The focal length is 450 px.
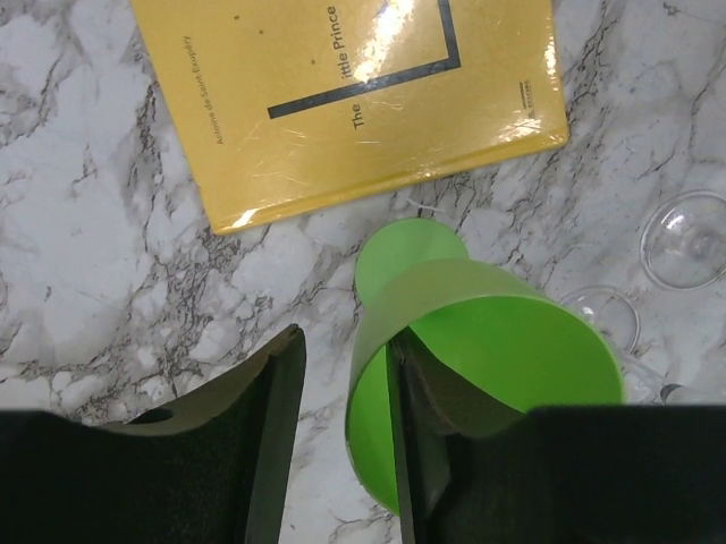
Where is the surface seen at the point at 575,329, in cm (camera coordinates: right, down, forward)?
(6.5, 1.6, 13.8)

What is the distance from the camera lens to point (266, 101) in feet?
0.80

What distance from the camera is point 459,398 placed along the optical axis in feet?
0.28

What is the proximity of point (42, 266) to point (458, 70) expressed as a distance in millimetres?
278

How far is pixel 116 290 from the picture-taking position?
282mm

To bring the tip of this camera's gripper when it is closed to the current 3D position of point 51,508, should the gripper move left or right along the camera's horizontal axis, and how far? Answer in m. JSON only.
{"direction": "left", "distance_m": 0.019}

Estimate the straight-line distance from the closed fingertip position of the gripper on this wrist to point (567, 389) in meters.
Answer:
0.08

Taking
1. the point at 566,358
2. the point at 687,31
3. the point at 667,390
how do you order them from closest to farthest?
the point at 566,358
the point at 687,31
the point at 667,390

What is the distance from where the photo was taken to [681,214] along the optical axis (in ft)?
0.94

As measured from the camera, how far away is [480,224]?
283 millimetres

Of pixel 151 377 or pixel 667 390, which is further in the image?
pixel 667 390

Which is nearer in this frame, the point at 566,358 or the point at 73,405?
the point at 566,358

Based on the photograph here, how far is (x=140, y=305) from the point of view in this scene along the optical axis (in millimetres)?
286

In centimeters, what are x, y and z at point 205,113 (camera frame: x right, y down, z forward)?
(-8.9, -9.0, 24.3)

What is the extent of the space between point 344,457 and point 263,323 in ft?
0.39

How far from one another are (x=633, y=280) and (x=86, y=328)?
0.37 metres

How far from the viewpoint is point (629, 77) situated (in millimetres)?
262

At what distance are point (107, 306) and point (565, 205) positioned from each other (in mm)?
301

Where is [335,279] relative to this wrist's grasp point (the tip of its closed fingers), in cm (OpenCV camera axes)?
(-1.3, -1.8, 13.9)

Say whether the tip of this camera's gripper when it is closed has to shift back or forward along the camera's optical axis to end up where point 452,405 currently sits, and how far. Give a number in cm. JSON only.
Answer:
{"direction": "back", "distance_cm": 7.0}

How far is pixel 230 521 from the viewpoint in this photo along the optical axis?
73mm

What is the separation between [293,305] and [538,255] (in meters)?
0.16

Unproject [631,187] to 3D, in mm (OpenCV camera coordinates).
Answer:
(169, -58, 281)

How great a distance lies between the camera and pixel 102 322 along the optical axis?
0.29 metres

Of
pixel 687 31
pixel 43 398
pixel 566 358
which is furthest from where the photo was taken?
pixel 43 398

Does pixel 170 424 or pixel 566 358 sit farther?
pixel 566 358
